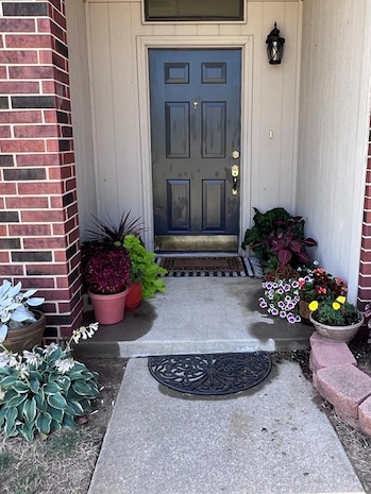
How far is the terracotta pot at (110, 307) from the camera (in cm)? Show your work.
Opposite edges: (88, 295), (126, 295)
Real span: about 25.4 cm
Apparent span = 126 - 88 = 38 px
Focal length: about 440 px
Depth = focal length * real span / apparent span = 440 * 25.4 / 38 = 294.1 cm
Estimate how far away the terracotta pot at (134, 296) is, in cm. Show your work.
Opposite edges: (134, 281), (134, 310)
Real span: about 20.4 cm
Apparent span = 310 - 281 = 29 px
Depth = focal length * real span / apparent span = 440 * 20.4 / 29 = 309.5 cm
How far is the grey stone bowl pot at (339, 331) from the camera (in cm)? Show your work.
Opposite edges: (310, 321), (363, 321)
Real span: about 31.2 cm
Apparent span = 363 - 310 = 53 px
Depth = focal length * real span / apparent span = 440 * 31.2 / 53 = 259.0 cm
